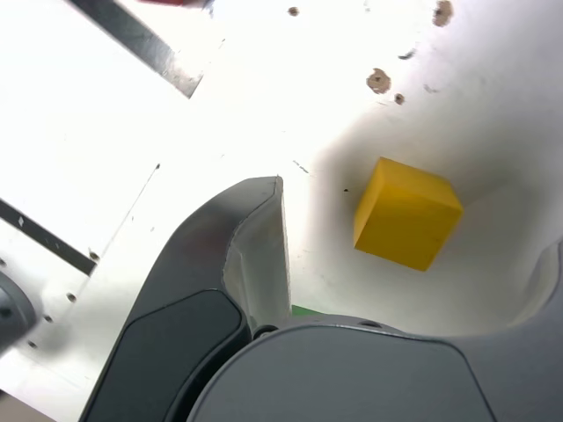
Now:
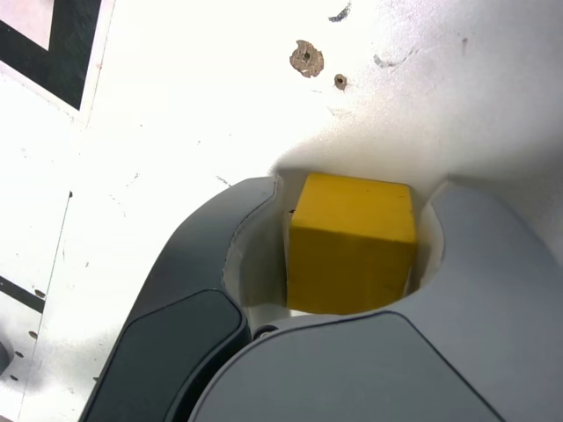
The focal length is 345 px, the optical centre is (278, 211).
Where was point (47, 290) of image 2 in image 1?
[102, 253]
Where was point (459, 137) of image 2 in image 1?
[472, 143]
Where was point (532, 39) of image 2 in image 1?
[523, 85]
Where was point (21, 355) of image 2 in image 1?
[50, 319]
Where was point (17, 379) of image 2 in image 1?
[35, 345]
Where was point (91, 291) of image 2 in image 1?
[148, 254]
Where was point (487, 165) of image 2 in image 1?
[488, 164]
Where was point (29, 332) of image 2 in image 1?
[68, 295]
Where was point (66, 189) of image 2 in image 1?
[152, 161]
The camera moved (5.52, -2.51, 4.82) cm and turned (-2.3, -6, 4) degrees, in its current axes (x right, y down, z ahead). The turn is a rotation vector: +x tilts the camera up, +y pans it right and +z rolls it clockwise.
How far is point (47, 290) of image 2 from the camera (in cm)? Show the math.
Same point in image 1: (102, 253)
Lens distortion: small
With the camera's turn undone = (102, 253) rotated by (2.3, 6, -4) degrees = (149, 248)
Shift in x = 149 − 47 = 102 px
Pixels from centre = 149 − 278 = -129 px
Depth = (focal length × move right − pixels from centre × move ahead) ÷ shift = (345 × 5.52 − (-129) × 4.82) ÷ 102 = (1904.4 − (-621.78)) ÷ 102 = 2526.18 ÷ 102 = 24.8 cm
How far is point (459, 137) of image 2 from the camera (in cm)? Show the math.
Same point in image 1: (472, 143)
Lens distortion: small
With the camera's turn undone = (472, 143) rotated by (2.3, 6, -4) degrees = (519, 108)
Shift in x = 519 − 459 = 60 px
Pixels from centre = 519 − 278 = 241 px
Depth = (focal length × move right − pixels from centre × move ahead) ÷ shift = (345 × 5.52 − 241 × 4.82) ÷ 60 = (1904.4 − 1161.62) ÷ 60 = 742.78 ÷ 60 = 12.4 cm
